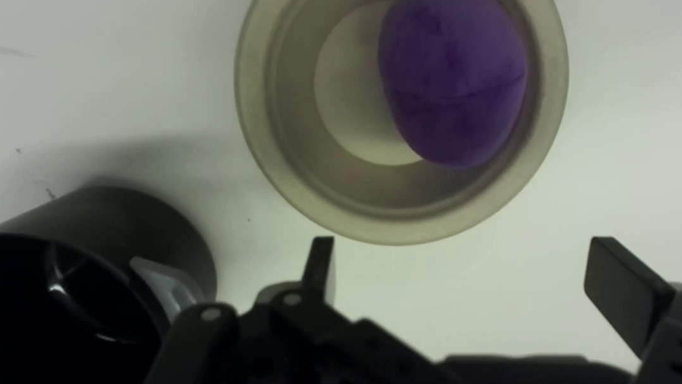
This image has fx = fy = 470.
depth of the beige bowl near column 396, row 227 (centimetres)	23.4
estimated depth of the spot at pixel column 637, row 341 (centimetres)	12.5
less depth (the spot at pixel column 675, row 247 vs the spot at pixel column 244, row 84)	spot at pixel column 244, row 84
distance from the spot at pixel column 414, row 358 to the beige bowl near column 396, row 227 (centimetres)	14.8
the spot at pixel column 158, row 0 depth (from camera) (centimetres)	24.3
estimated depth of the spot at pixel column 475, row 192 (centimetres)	22.8
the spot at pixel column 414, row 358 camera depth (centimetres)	8.7
